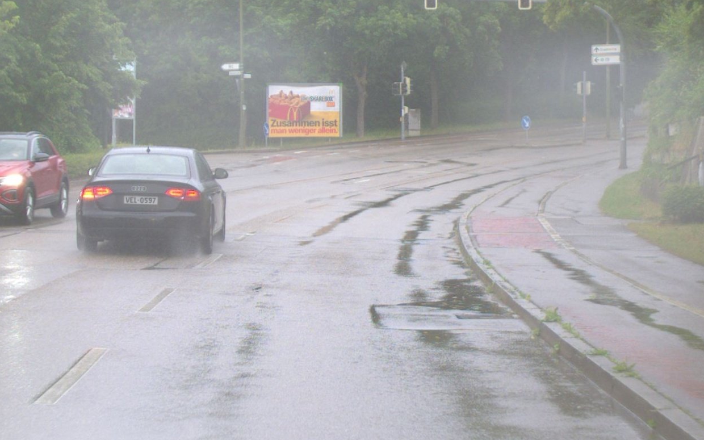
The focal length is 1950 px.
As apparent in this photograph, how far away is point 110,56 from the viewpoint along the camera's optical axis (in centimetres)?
5132

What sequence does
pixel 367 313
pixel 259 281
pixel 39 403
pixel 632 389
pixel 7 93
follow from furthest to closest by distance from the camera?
1. pixel 7 93
2. pixel 259 281
3. pixel 367 313
4. pixel 632 389
5. pixel 39 403

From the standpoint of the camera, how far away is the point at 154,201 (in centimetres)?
2415

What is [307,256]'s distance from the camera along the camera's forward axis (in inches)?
979

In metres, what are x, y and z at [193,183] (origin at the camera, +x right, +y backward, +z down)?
(-1.97, -24.20, -0.46)

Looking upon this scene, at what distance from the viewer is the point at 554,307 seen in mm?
16701

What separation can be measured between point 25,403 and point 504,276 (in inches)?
431

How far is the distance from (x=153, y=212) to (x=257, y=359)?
11089 mm

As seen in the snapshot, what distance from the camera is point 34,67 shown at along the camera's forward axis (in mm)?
48448

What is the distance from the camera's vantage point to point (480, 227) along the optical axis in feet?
102

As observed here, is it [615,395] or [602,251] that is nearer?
[615,395]

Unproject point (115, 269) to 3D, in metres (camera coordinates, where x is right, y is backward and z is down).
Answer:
(-2.64, -21.65, 0.56)

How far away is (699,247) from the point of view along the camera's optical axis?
25.6 m

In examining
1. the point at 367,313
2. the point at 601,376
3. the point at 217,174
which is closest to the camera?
the point at 601,376

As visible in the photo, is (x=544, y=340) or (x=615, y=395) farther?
(x=544, y=340)

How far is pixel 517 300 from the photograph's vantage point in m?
18.8

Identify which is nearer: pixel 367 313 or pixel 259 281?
pixel 367 313

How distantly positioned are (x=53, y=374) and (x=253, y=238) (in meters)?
16.4

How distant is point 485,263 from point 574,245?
2.50 meters

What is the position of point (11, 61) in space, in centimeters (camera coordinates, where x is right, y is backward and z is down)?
(-851, -4823, -393)

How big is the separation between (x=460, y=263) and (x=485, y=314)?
698cm

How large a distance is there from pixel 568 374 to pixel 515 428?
105 inches

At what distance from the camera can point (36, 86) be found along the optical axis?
49100 mm
